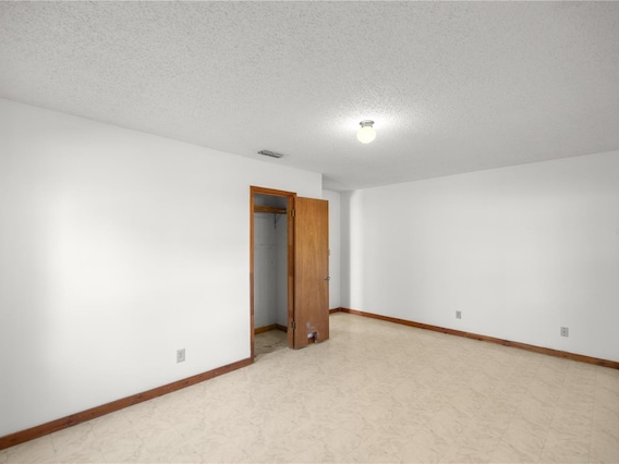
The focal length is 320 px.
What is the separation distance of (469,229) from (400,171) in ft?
4.51

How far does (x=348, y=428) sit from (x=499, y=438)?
1.11 meters

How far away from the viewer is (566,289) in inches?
158

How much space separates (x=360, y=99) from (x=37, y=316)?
9.44ft

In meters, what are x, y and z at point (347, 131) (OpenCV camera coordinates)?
(0.34, -0.93, 2.96)

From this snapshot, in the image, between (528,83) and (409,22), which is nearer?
(409,22)

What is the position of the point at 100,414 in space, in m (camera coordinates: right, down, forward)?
(-1.74, 1.52, 2.66)

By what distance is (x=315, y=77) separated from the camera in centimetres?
199

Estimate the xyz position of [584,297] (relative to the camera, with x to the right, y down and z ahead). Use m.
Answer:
(3.30, 0.79, 3.88)

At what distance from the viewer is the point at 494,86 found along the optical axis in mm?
2127

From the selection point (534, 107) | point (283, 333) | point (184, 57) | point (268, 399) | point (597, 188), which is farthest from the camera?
point (283, 333)

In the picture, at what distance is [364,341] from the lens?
4.67m

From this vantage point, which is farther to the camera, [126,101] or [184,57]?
[126,101]

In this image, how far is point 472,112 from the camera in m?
2.56

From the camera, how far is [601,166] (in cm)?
380

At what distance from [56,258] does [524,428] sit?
152 inches

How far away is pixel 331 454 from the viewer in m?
2.19

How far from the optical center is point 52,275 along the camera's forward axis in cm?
247

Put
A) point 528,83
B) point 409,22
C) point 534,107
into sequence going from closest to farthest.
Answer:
point 409,22 < point 528,83 < point 534,107

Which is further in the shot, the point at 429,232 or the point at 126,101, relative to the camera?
the point at 429,232

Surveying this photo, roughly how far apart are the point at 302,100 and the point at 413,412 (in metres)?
2.69

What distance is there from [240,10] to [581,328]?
4.86 meters

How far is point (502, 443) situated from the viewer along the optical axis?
7.61ft
